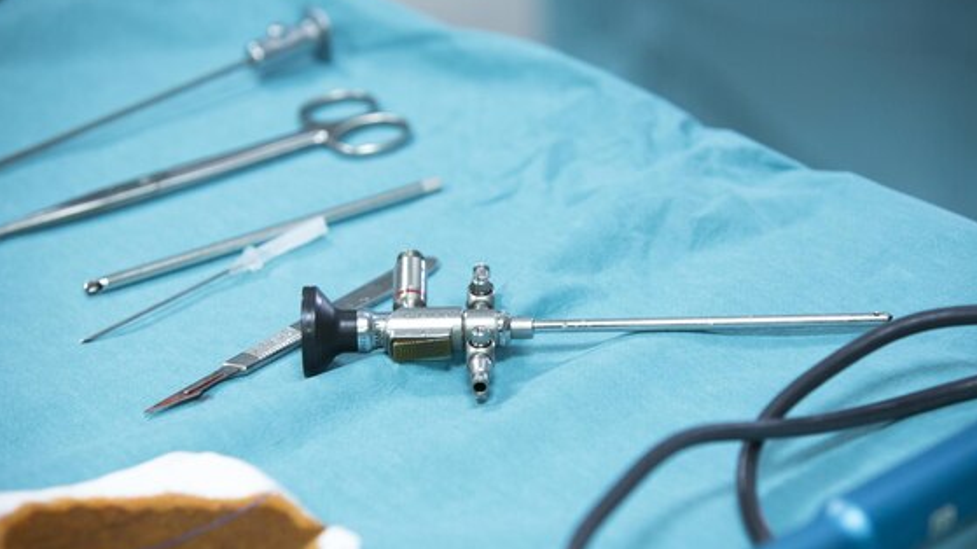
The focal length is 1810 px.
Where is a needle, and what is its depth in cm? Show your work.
Pixel: (236, 266)
Endpoints: (81, 343), (325, 222)
Size in the image = √((325 − 81)² + (343 − 222)²) = 272 px
Actual size ≈ 10.5 cm
Distance from the camera = focal length × actual size / size in the image = 1810 × 10.5 / 272 = 69.9 cm
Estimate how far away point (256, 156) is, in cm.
75.4
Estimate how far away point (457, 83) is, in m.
0.804
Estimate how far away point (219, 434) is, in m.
0.594
